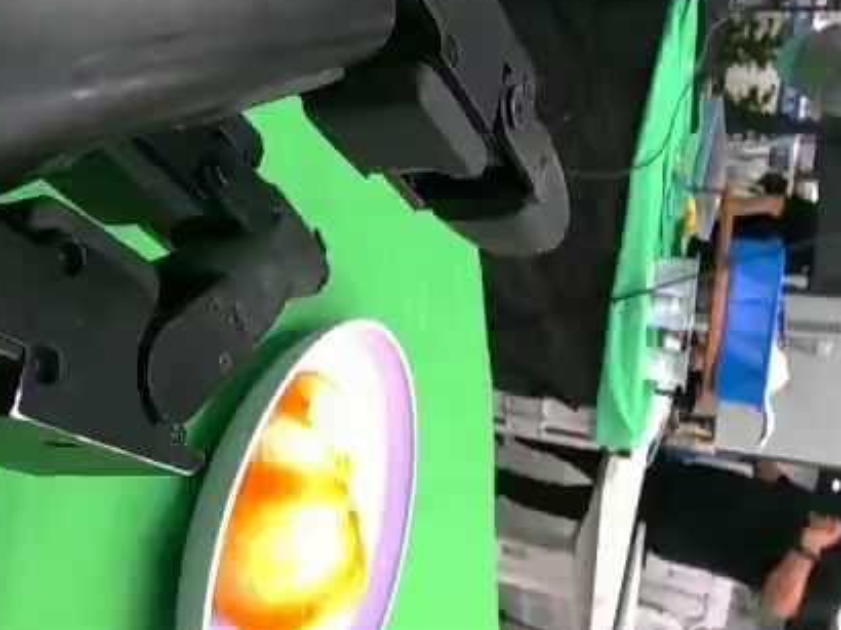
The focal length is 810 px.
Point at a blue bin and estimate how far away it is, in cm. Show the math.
Location: (757, 265)
Opposite edges: (741, 403), (761, 240)
Apparent size = sqrt((761 - 741)**2 + (403 - 240)**2) = 164 px
True size ~ 24.8 cm
Distance = focal length * true size / apparent size = 810 * 24.8 / 164 = 122.5 cm
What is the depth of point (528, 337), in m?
1.177
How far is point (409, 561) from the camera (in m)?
0.533
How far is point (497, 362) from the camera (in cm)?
122.1
